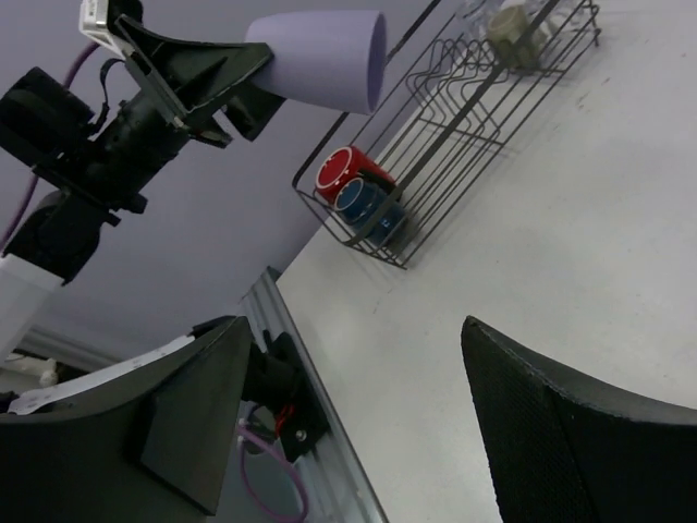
Against the dark blue cup at pixel (359, 198), is the rack at pixel (468, 104) positioned right or left in this shot?
A) left B) right
B
With fingertips that can travel 200 mm in a straight line, would the gripper fail to reach the red mug at pixel (346, 163)?
A) Yes B) No
A
The dark blue cup at pixel (359, 198) stays where it is. Does the rack at pixel (468, 104) need to move up or down in the image to get there?
A) up B) down
B
Is 500 mm forward too short, in the sense that the gripper's fingertips would stop short of the dark blue cup at pixel (359, 198)?
A) No B) Yes
A
If the camera-carrying gripper advances 500 mm, do the fingertips stop short of the point even with the rack at pixel (468, 104)?
A) No B) Yes
A
